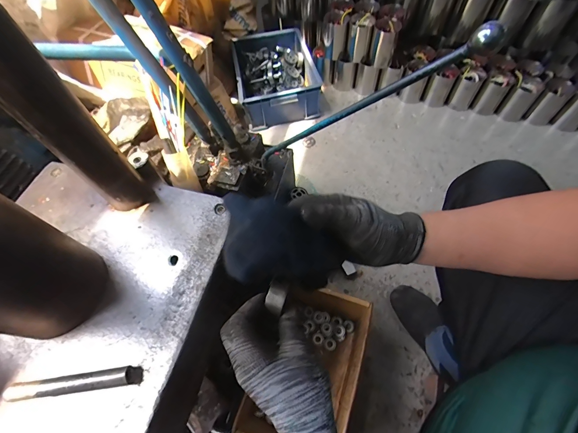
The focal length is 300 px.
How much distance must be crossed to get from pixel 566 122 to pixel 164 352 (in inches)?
53.94

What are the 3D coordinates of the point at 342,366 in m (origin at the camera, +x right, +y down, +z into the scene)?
(0.128, 0.359, 0.709)

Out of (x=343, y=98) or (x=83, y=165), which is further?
(x=343, y=98)

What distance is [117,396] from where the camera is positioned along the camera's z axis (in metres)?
0.355

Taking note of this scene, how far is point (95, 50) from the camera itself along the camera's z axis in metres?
0.500

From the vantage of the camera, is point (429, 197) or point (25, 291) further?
point (429, 197)

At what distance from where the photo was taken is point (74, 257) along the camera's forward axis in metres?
0.379

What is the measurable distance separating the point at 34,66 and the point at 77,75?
0.705 metres

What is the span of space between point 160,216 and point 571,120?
4.342 ft

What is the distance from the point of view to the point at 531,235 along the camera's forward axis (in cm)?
33.3

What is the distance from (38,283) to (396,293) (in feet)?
2.351

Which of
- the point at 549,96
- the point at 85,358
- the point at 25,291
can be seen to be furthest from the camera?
the point at 549,96

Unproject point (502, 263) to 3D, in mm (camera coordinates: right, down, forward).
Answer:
(250, 56, 347)

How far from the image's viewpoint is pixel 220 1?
972mm

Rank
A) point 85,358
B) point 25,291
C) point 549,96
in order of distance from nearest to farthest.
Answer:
point 25,291
point 85,358
point 549,96

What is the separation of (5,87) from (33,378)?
333mm

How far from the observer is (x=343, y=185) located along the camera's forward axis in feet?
3.287

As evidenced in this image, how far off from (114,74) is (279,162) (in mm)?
545

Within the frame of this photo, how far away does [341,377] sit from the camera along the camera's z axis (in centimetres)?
69.9

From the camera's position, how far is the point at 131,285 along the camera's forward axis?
418 mm

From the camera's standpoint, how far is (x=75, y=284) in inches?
14.96

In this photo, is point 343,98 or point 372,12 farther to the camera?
point 343,98

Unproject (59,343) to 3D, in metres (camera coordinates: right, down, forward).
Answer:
(-0.298, 0.165, 0.384)
